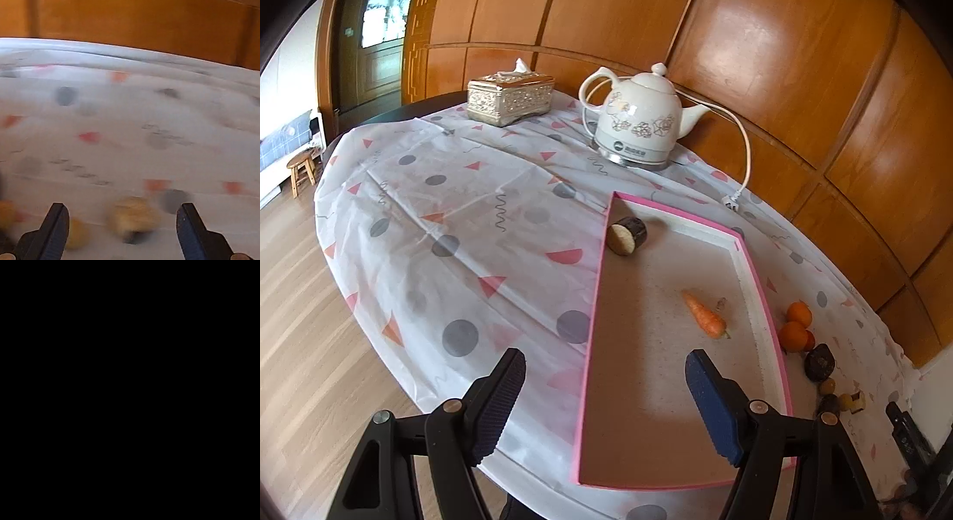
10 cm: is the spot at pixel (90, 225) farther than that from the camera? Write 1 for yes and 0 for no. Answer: 1
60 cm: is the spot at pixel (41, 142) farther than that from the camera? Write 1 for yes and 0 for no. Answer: 0
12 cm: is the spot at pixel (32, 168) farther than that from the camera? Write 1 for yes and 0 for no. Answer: 1
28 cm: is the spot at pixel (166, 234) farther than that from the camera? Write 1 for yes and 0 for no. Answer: 0
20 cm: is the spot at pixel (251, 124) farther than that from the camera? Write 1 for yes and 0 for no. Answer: 1
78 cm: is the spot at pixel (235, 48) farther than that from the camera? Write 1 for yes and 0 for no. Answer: 0
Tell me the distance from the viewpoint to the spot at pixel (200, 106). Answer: 35 cm
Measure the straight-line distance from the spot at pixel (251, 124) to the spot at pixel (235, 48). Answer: 18 cm
